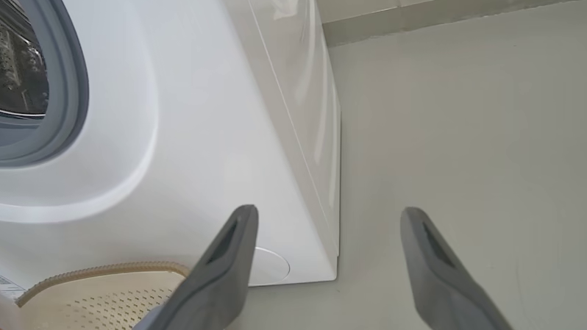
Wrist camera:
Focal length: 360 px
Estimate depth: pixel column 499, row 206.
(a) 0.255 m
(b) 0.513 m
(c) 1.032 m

b

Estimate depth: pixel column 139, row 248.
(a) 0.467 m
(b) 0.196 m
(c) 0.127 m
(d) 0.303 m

a

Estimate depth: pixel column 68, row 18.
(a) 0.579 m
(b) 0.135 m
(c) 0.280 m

c

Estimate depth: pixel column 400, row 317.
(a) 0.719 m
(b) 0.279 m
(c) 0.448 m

c

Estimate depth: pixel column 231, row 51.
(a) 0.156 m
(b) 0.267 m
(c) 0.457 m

b

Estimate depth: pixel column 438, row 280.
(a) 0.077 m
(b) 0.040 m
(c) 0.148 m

a

